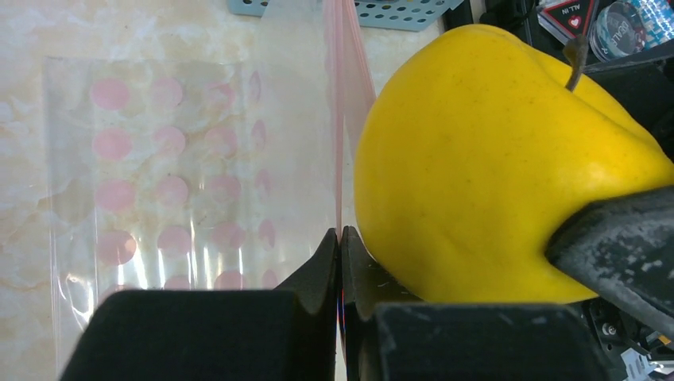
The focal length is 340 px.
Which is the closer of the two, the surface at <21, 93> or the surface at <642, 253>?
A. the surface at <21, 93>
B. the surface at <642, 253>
B
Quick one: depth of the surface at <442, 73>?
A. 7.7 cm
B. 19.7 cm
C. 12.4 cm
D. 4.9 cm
A
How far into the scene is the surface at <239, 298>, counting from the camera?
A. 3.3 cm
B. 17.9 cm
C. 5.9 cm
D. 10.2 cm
A
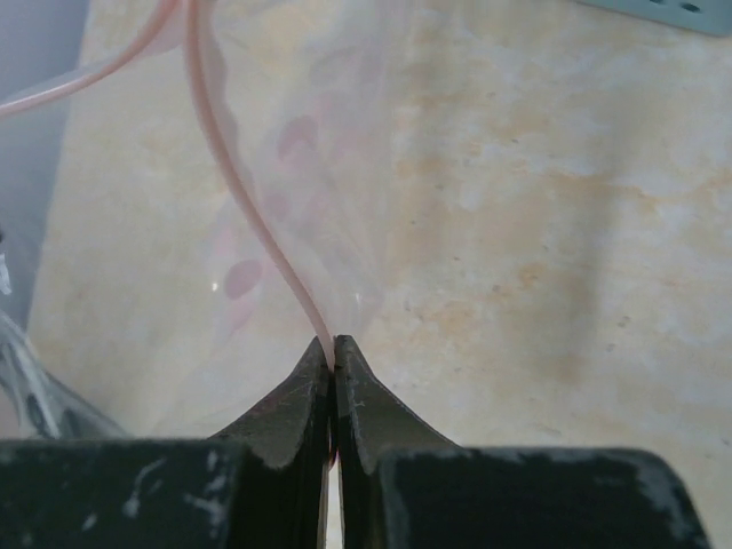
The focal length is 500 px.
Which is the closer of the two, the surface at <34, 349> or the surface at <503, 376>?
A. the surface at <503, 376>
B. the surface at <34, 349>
A
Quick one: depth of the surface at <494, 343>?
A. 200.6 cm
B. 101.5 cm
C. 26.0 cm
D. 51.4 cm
C
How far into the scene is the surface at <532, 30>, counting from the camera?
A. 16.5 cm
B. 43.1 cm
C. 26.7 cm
C
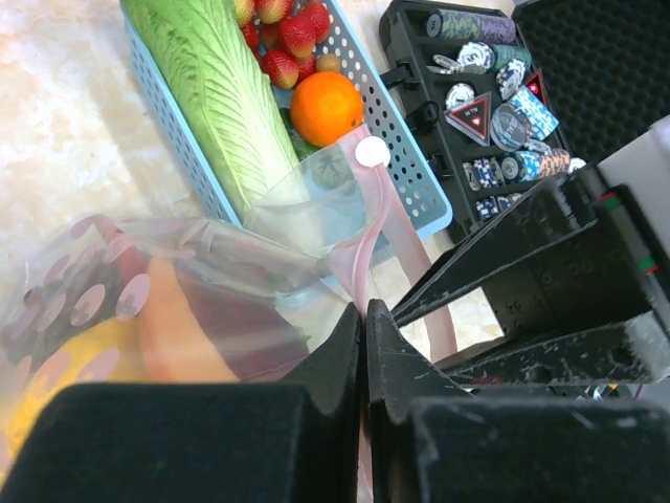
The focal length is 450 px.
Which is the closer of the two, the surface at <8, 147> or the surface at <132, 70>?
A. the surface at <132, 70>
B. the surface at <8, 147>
B
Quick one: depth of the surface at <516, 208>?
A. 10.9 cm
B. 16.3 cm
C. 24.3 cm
B
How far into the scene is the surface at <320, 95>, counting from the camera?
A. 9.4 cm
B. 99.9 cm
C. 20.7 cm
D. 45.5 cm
D
